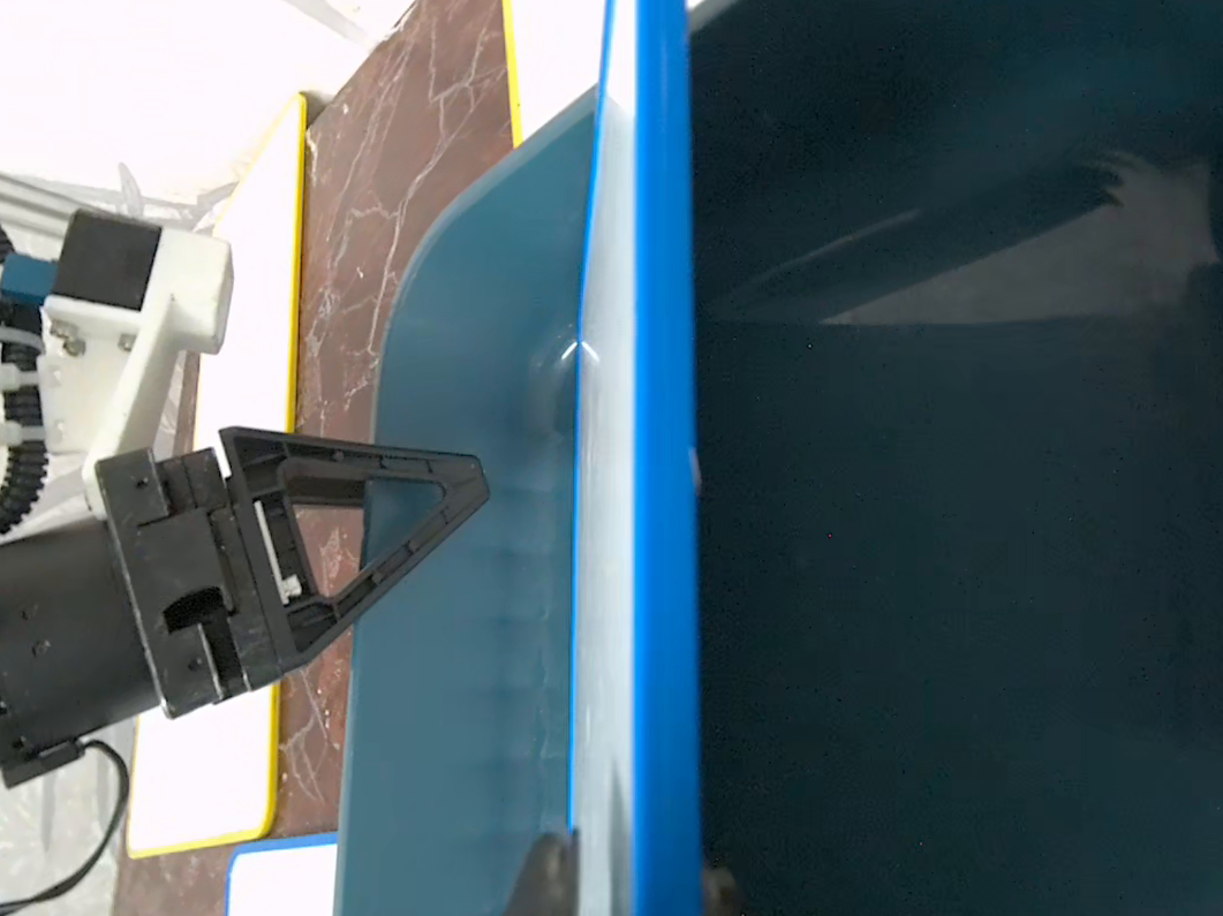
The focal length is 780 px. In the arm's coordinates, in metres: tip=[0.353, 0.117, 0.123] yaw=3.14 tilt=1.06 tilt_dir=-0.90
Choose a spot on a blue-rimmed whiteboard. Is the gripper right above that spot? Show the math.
Blue-rimmed whiteboard: pixel (634, 686)
Going straight down, the gripper lands at: (995, 786)
Gap right in the picture: about 0.026 m (measured in the arm's xy plane; from this camera angle, the point appears left of the landing spot)
Gap up in the picture: about 0.021 m
Picture right, in the arm's axes = (cos(yaw), sin(yaw)) = (cos(3.14), sin(3.14)) = (-1.000, 0.002)
Picture up, in the arm's axes = (-sin(yaw), cos(yaw)) = (-0.002, -1.000)
Move = gap right * picture right + gap up * picture up = 0.026 * (-1.000, 0.002) + 0.021 * (-0.002, -1.000) = (-0.026, -0.021) m
Goal = tip + move = (0.353, 0.117) + (-0.026, -0.021) = (0.327, 0.096) m
Distance to move = sqrt((-0.026)^2 + (-0.021)^2) = 0.033 m
Lined up (within 0.02 m)? 0.033 >= 0.02, so no
